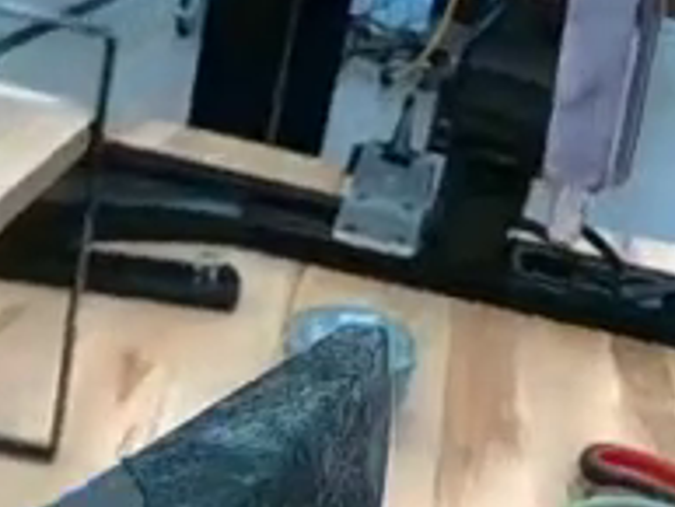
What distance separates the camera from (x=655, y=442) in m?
0.580

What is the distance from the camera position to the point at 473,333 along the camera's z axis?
655 mm

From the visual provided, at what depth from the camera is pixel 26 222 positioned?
61.2 cm

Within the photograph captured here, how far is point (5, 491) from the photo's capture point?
18.26 inches

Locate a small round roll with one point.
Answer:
(396, 351)

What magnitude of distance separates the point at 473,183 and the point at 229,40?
40.5 cm

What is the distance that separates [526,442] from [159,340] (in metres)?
0.187

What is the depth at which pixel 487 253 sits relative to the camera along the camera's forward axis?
688mm

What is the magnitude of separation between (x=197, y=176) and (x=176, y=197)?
0.182ft

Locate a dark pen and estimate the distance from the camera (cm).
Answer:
(162,274), 62.5 cm

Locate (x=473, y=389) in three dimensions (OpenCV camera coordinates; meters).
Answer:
(0.073, 0.071, 0.596)

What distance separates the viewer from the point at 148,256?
0.630 m

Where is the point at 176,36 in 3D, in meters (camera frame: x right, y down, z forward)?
(-0.485, -0.681, 3.650)

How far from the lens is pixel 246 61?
3.347ft

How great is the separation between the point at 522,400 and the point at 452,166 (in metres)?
0.160

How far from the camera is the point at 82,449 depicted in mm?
497
